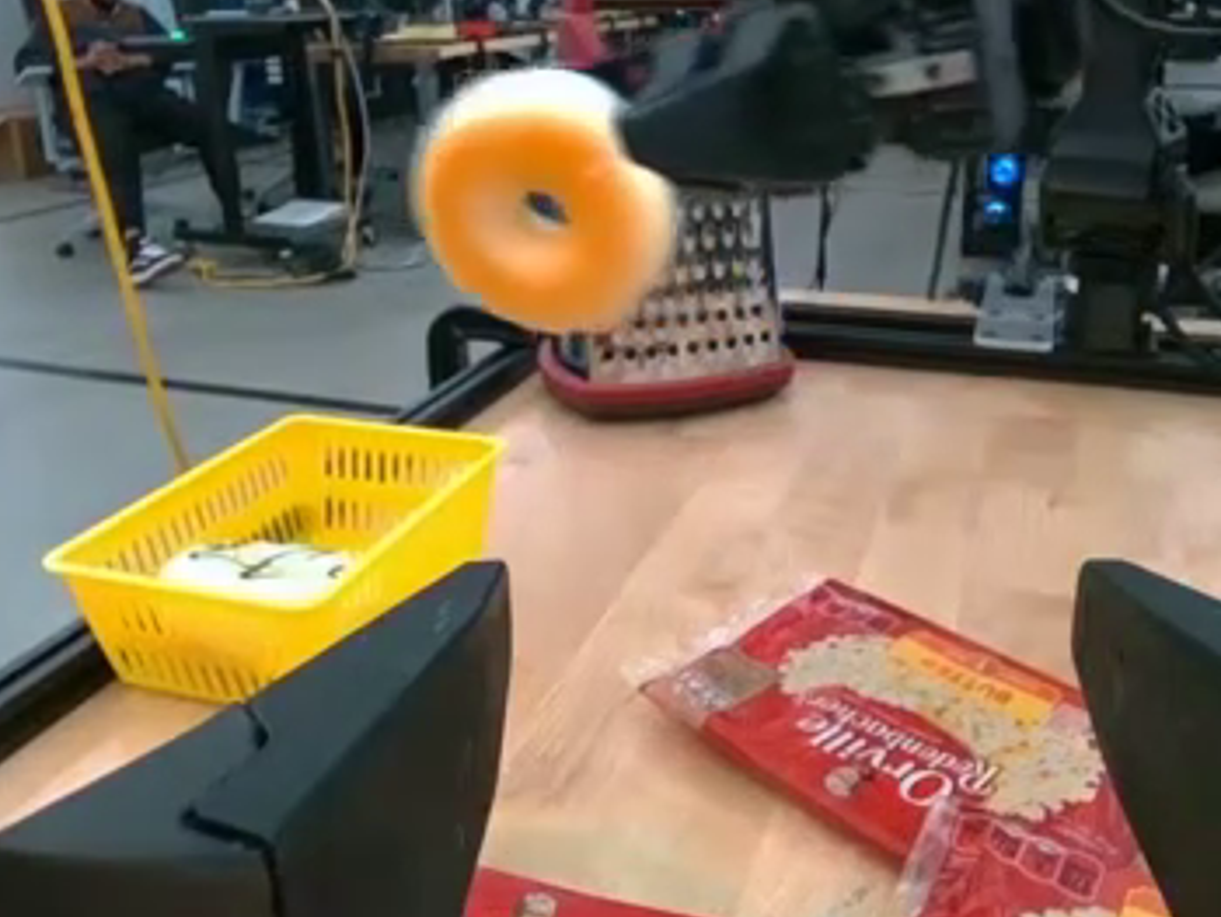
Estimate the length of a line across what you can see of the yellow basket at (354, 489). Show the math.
True size ≈ 16.3 cm
Opposite edges: (104, 650), (468, 436)
Size in pixels = √((468 − 104)² + (650 − 436)²) = 422 px
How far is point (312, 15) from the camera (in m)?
3.894
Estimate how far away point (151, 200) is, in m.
4.584
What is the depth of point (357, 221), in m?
4.251
